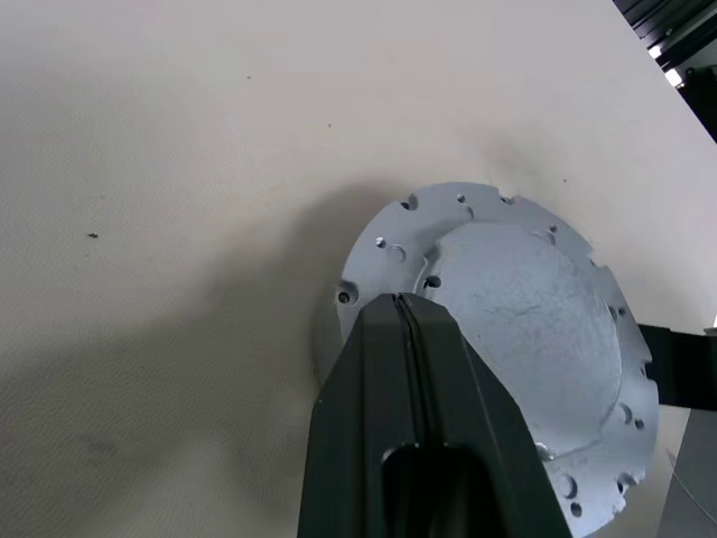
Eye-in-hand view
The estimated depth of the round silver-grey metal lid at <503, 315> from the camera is 11.4 cm.
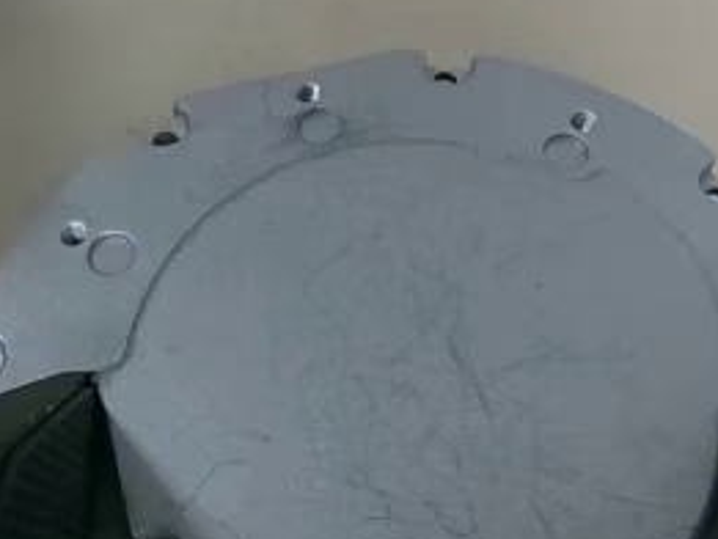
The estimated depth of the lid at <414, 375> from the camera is 9.7 cm.
